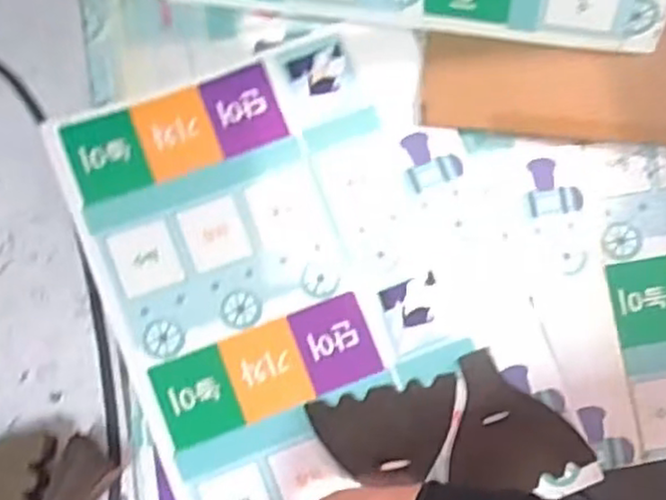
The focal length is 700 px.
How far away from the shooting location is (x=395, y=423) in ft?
2.199

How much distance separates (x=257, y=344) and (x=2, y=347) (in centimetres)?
25.2

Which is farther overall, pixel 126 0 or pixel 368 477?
pixel 126 0

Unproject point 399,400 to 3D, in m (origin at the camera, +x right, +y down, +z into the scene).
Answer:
(0.066, 0.149, 0.675)

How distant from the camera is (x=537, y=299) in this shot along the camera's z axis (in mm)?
688

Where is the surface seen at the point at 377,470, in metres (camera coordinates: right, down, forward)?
(0.044, 0.216, 0.661)

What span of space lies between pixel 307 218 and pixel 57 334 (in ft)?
0.890

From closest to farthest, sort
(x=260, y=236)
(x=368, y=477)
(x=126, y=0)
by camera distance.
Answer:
(x=368, y=477) → (x=260, y=236) → (x=126, y=0)

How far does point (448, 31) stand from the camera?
77.3cm

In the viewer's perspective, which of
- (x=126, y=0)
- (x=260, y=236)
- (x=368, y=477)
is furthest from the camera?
(x=126, y=0)

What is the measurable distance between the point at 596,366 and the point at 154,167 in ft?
1.605

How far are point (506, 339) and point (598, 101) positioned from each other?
0.278 m

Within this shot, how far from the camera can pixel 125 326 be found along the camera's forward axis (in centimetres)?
71.3

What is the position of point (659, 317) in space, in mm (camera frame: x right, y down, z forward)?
(332, 69, 677)

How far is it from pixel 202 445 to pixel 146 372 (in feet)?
0.292

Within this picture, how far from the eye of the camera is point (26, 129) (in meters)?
0.775

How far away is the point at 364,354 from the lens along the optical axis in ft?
2.271

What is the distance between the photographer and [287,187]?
0.744 m

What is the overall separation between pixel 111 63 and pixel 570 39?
18.84 inches

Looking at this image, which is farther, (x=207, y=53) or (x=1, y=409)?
(x=207, y=53)

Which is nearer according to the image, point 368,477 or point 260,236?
point 368,477

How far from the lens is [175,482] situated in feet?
2.198

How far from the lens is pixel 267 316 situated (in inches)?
27.82
